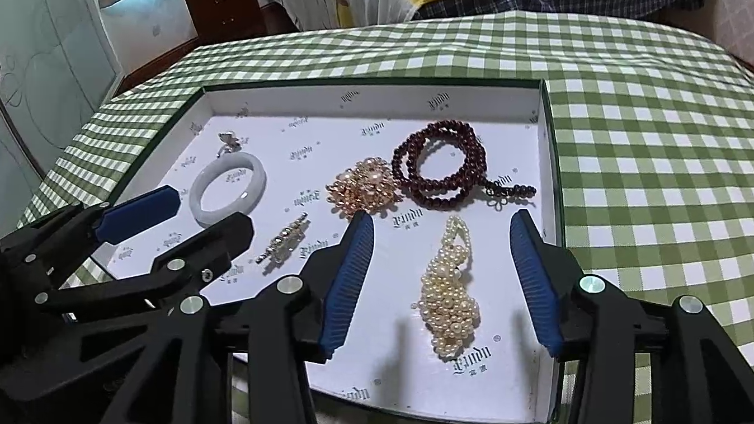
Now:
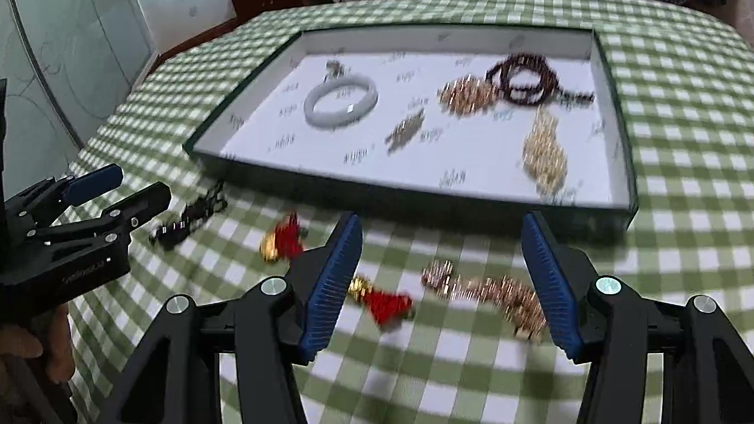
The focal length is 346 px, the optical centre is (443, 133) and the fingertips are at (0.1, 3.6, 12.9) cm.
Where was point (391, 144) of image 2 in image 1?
[267, 262]
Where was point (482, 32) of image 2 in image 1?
[398, 90]
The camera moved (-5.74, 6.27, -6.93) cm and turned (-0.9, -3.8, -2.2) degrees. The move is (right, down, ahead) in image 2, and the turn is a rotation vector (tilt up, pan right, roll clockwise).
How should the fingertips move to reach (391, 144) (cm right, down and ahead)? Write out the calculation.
Match in image 1: (267, 262)
Lens distortion: too large to triangulate
Depth by eye: about 25.9 cm
Right of the camera = (x - centre x) * depth / focal length = (391 - 443) * 25.9 / 346 = -3.9 cm
Down from the camera = (y - centre y) * depth / focal length = (144 - 133) * 25.9 / 346 = 0.8 cm
Offset = (right, down, depth) - fingertips = (-3.9, 0.8, 25.9) - (0.1, 3.6, 12.9) = (-4.0, -2.8, 13.0) cm
If I closed now, would that point be between the fingertips? no
